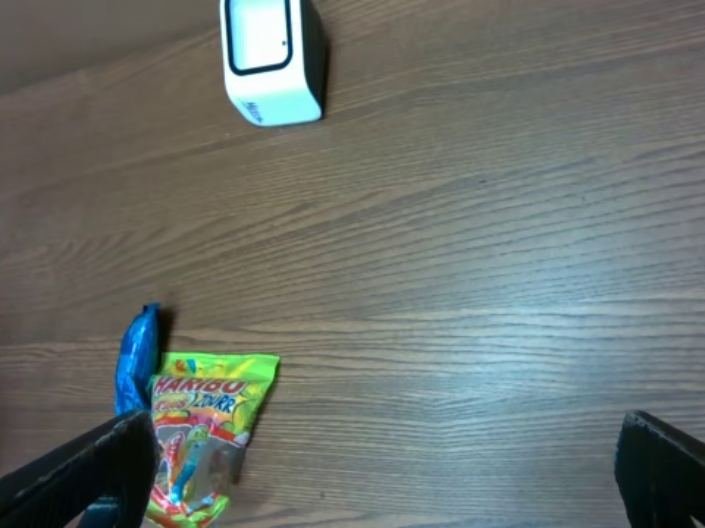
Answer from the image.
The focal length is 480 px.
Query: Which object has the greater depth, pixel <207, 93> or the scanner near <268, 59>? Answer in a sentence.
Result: It would be pixel <207, 93>.
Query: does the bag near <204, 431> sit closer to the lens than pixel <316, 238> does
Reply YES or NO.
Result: YES
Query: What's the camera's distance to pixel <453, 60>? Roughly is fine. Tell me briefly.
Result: Roughly 46 cm from the viewpoint.
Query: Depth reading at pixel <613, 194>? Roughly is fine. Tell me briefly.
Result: Depth: 37 cm.
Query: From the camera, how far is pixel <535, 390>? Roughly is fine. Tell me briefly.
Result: About 36 cm.
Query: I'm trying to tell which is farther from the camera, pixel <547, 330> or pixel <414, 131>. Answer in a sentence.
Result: Pixel <414, 131> is further away.
